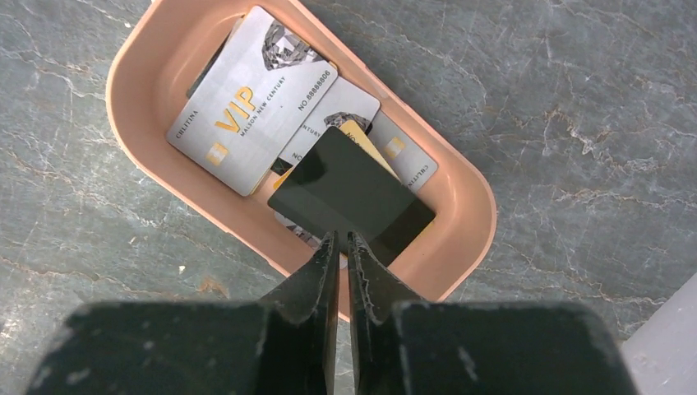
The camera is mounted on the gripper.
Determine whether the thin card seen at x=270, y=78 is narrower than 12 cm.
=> yes
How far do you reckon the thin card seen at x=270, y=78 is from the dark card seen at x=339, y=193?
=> 7.1 cm
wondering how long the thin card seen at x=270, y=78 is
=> 8.5 cm
